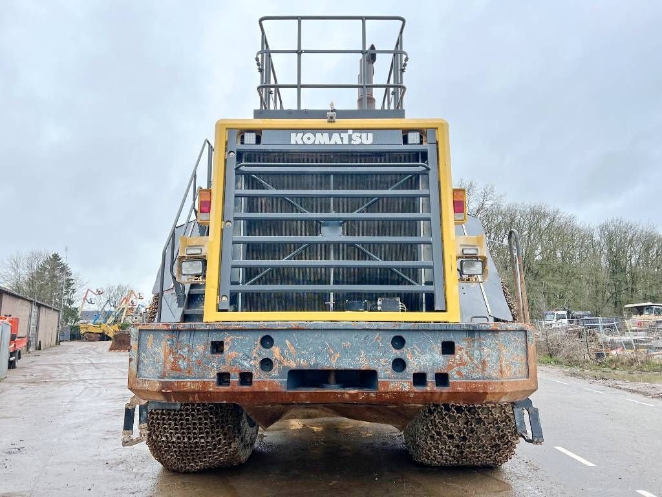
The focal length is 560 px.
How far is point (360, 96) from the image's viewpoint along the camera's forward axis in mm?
6156

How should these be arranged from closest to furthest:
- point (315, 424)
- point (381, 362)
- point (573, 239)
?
1. point (381, 362)
2. point (315, 424)
3. point (573, 239)

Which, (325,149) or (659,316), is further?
(659,316)

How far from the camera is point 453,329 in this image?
3.36m

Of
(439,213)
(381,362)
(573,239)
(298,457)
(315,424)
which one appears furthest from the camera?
(573,239)

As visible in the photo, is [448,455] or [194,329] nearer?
[194,329]

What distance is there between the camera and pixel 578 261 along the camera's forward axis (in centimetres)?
3047

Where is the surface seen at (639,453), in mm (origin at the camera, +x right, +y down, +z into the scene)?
(3066, 2043, 5539)

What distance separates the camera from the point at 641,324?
19.4 meters

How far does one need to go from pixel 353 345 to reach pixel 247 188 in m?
1.51

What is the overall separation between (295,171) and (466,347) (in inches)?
68.6

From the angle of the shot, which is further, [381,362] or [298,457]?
[298,457]

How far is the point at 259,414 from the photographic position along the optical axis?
13.8ft

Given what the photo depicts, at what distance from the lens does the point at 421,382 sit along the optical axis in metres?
3.34

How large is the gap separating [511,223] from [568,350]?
13.0 m

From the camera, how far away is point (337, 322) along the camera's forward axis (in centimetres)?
338

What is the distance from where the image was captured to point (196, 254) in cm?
387

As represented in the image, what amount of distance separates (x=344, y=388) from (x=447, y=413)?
1089mm

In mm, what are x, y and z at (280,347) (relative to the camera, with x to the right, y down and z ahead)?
(-306, 598, 3352)

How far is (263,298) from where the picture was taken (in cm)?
398

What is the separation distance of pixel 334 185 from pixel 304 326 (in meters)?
1.26

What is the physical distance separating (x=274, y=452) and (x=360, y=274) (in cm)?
241

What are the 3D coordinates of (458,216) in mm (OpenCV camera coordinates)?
(931, -235, 4078)
